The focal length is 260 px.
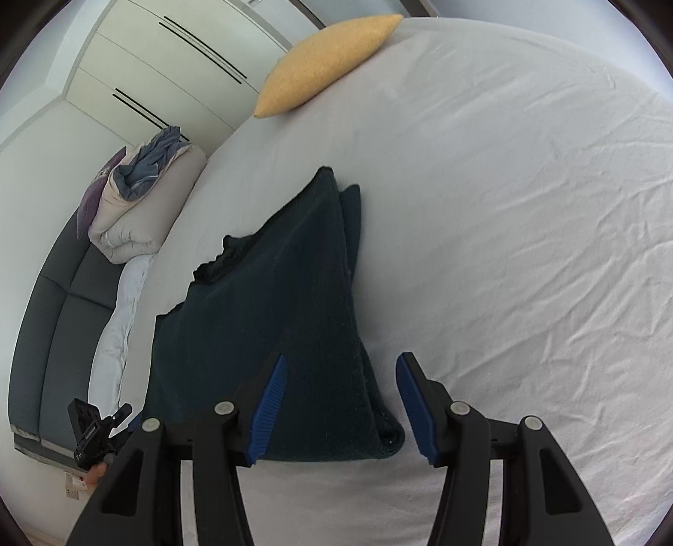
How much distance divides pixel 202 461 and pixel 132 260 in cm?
164.4

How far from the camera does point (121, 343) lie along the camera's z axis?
907 mm

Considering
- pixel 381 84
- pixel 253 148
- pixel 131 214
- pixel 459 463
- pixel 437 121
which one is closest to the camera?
pixel 459 463

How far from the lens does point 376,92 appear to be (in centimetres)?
37.4

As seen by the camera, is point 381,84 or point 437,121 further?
point 381,84

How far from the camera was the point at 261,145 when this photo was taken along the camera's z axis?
66.3 centimetres

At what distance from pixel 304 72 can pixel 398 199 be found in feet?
1.761

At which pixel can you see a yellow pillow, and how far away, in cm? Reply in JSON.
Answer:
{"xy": [326, 61], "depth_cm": 49.9}

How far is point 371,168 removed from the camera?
0.269 metres

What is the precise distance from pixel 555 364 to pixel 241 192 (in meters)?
0.591

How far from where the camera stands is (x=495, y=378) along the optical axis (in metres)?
0.115

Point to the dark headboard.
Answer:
[56, 318]

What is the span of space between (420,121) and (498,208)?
167 millimetres

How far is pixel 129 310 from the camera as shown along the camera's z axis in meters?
1.014

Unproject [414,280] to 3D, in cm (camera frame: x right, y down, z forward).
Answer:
(5.4, 0.5, 17.7)

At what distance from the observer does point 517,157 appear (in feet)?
0.521

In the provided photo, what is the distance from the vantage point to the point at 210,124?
2.138 metres

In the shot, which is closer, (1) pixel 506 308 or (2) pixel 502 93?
(1) pixel 506 308

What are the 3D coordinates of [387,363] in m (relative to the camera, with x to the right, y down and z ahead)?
(0.033, 0.058, 0.160)
